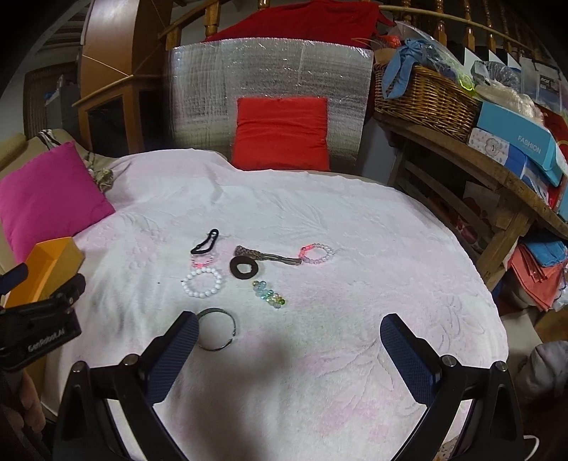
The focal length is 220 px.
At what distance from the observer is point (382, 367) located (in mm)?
231

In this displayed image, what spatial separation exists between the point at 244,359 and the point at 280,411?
3.06 inches

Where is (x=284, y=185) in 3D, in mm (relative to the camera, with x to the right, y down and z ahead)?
(-8, -184, 616)

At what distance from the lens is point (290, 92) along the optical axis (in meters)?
0.829

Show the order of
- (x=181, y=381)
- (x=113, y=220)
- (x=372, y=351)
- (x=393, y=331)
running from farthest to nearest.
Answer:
(x=113, y=220) → (x=372, y=351) → (x=181, y=381) → (x=393, y=331)

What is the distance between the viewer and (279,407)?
7.70 inches

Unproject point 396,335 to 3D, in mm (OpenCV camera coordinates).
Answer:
(51, 40, 87)

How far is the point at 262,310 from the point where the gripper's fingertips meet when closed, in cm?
17.4

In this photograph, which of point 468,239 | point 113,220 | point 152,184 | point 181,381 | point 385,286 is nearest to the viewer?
point 181,381

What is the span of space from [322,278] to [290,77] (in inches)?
37.41

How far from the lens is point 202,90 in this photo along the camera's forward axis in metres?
0.796

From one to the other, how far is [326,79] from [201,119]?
2.120 ft

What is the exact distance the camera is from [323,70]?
2.444ft

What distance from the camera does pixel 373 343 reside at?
25.6 cm

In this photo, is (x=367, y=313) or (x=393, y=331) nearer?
(x=393, y=331)

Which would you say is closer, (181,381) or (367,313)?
(181,381)

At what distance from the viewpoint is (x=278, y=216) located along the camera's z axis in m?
0.479

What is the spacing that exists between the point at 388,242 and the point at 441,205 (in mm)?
818

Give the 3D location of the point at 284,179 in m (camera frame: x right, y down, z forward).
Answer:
(-0.009, -0.216, 0.652)

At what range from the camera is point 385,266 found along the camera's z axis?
374 mm

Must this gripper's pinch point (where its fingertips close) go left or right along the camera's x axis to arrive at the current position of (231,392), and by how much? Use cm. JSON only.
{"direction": "left", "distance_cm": 6.5}

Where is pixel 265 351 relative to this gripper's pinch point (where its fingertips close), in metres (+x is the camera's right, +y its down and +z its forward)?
(-0.029, 0.089, 0.117)

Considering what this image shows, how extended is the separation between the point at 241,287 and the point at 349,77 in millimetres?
1026

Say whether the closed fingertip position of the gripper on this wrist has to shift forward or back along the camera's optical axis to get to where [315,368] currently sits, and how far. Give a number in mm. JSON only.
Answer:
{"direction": "forward", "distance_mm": 102}

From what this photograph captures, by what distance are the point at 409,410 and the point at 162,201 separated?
718mm

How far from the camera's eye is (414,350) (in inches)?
2.79

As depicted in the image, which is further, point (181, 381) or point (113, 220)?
point (113, 220)
